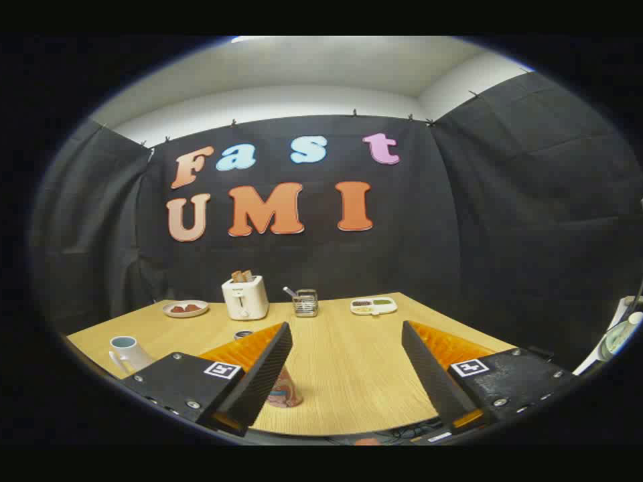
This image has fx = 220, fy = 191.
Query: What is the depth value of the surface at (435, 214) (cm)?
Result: 100.3 cm
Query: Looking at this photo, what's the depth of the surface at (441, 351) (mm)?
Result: 90 mm
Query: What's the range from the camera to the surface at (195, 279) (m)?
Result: 0.992 m
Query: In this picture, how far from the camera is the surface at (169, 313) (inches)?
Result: 27.5 in
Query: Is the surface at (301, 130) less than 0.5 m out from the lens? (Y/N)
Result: N
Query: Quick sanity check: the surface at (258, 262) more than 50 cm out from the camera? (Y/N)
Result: Y
